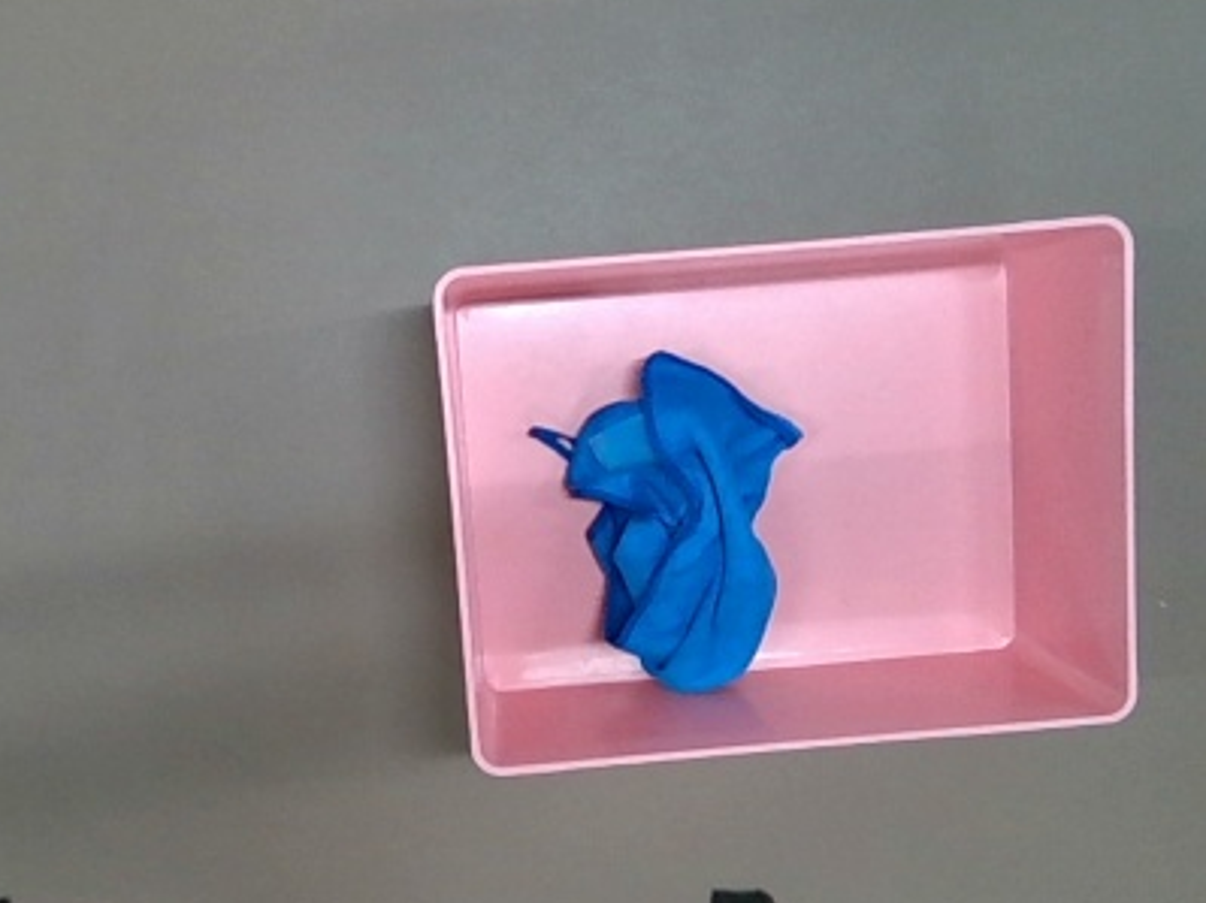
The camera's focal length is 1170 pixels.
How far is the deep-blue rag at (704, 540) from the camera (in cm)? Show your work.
Actual size ≈ 16.4 cm
Edge pixels: (642, 371), (749, 660)
Size in pixels = √((749 - 642)² + (660 - 371)²) = 308 px
Distance = focal length × actual size / size in pixels = 1170 × 16.4 / 308 = 62.3 cm
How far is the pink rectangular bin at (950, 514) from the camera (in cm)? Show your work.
Actual size ≈ 33.6 cm
Edge pixels: (455, 524), (1130, 469)
Size in pixels = √((1130 - 455)² + (524 - 469)²) = 677 px
Distance = focal length × actual size / size in pixels = 1170 × 33.6 / 677 = 58.1 cm
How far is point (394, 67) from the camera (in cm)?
61.4
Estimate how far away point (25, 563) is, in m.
0.652
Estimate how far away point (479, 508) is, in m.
0.646
